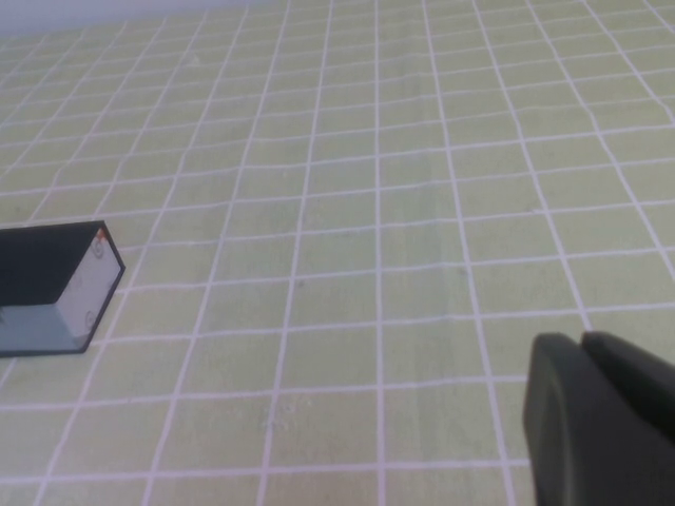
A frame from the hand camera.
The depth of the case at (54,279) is 33.7 cm.
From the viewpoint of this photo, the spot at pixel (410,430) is 28.1 cm away.
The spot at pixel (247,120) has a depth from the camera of 53.7 cm.
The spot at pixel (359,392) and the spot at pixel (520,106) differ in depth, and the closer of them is the spot at pixel (359,392).
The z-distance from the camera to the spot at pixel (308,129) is 50.9 cm.
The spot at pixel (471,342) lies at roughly 31.4 cm from the camera.
